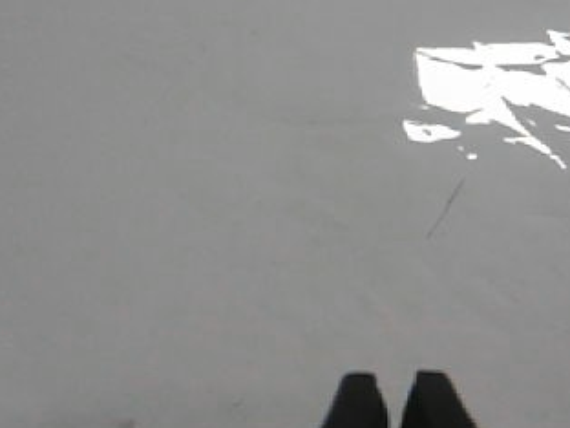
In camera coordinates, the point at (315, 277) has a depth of 20.9 cm.
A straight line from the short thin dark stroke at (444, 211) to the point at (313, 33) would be 5.9 cm long.
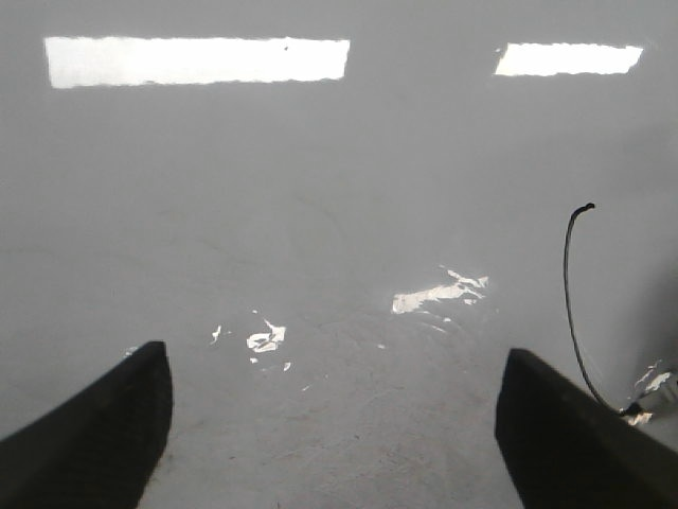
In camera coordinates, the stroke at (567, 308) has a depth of 27.1 cm.
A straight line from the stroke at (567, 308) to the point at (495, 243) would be 5.4 cm long.
